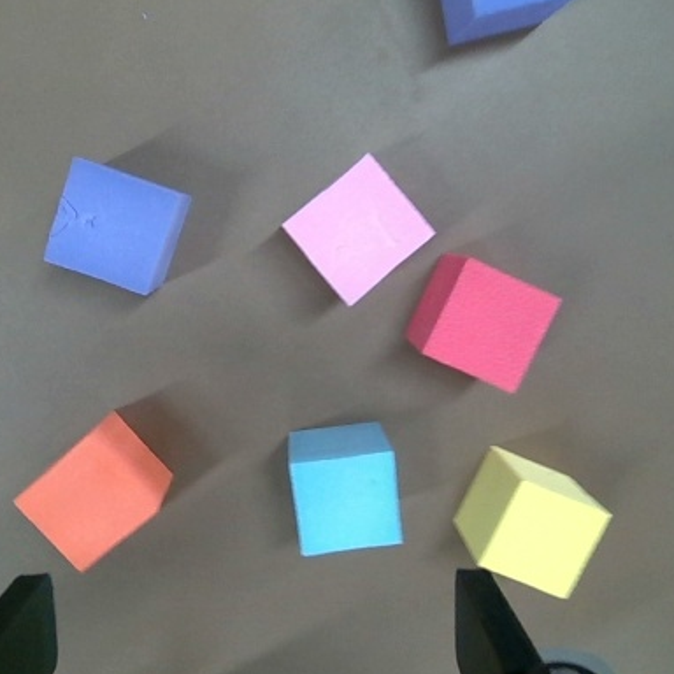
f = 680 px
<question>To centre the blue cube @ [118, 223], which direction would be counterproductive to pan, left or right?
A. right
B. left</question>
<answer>A</answer>
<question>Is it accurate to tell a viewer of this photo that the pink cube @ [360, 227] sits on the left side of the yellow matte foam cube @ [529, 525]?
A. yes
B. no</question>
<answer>A</answer>
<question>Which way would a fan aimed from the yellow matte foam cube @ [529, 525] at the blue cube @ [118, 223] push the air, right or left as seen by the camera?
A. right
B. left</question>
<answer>B</answer>
